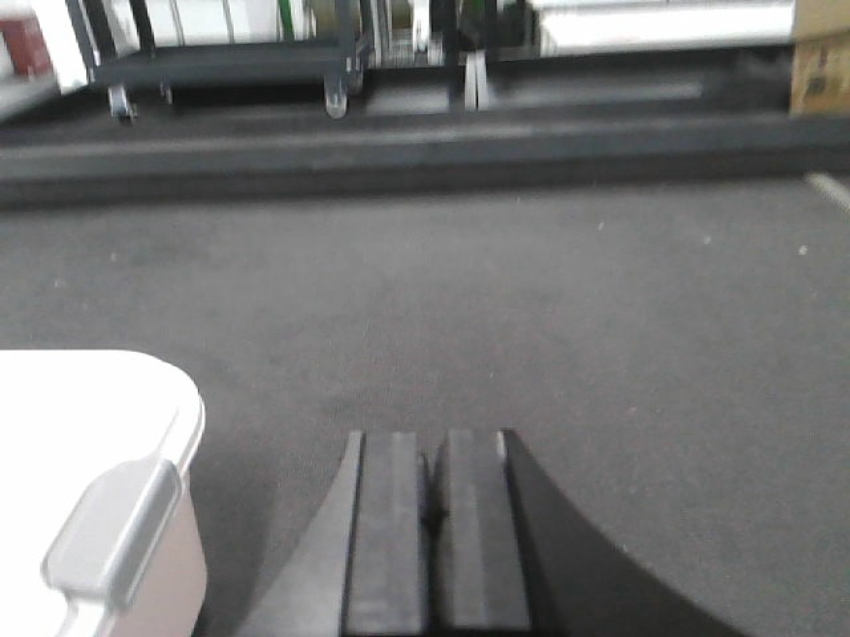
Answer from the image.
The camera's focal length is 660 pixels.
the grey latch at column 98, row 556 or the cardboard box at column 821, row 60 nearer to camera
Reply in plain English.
The grey latch is nearer the lens.
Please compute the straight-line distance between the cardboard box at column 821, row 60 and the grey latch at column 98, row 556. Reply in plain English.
Best guess: 116.6 cm.
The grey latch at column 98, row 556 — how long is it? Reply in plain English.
It measures roughly 6.6 cm.
